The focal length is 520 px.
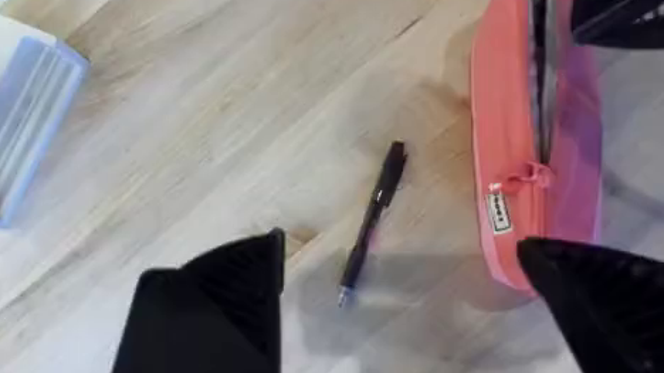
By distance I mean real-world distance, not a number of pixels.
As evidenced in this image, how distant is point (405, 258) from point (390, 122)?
117 millimetres

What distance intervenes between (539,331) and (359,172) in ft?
0.608

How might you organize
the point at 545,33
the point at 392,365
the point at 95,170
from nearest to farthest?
the point at 545,33 < the point at 392,365 < the point at 95,170

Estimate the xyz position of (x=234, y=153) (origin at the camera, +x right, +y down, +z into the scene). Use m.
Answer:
(-0.088, -0.029, 0.461)

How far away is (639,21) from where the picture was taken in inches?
10.62

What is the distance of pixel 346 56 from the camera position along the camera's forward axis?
0.472 metres

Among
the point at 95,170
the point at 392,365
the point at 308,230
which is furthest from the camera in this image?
the point at 95,170

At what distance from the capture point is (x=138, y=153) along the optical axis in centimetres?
47.1

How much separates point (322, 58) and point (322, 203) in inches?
5.24

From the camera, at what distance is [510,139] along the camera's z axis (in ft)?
1.144

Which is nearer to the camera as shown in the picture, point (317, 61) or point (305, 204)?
point (305, 204)

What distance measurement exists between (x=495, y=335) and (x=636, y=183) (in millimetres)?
159

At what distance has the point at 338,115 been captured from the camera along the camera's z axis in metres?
0.459

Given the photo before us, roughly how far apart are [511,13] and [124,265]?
1.213 feet

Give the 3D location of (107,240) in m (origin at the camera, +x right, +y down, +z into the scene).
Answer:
(-0.205, 0.049, 0.454)

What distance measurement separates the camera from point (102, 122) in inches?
19.04

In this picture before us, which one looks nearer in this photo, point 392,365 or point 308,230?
point 392,365

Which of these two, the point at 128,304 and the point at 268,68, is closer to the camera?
the point at 128,304

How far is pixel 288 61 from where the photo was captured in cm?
47.7

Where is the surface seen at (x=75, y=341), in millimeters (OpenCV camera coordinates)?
(-228, 137, 435)

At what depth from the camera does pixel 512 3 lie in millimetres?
378

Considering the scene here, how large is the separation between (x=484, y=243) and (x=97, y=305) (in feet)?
1.093

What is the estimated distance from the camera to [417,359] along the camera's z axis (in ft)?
1.324
